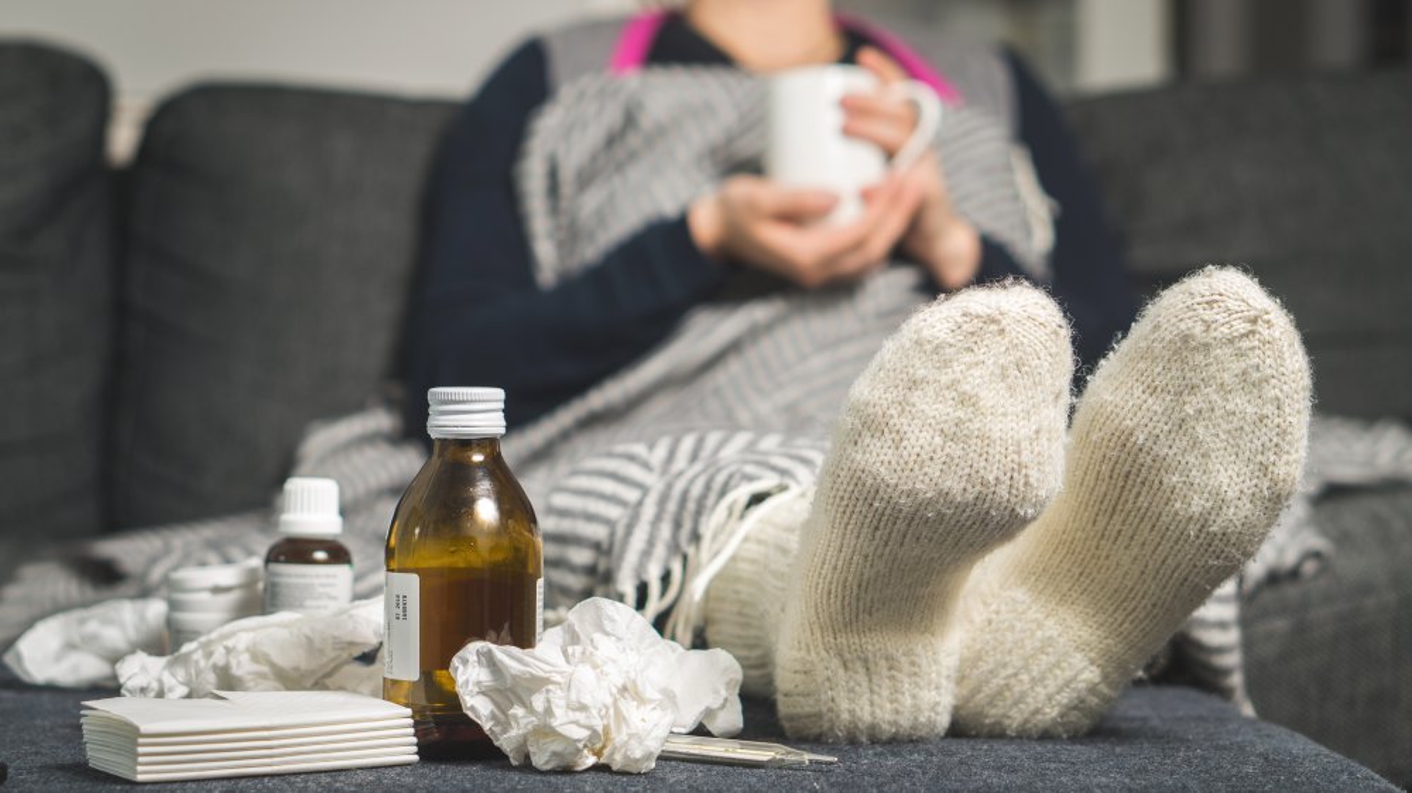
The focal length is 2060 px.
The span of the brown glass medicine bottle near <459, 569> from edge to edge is 2.7 inches.
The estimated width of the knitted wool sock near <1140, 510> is 3.7 inches.
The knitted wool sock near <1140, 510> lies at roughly 38.4 inches from the camera.
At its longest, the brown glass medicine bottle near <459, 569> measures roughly 6.6 inches.
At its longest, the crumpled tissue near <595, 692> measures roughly 4.9 inches.
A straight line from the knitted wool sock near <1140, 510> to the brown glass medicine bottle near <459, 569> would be 12.6 inches long.
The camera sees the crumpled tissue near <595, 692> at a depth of 36.0 inches.
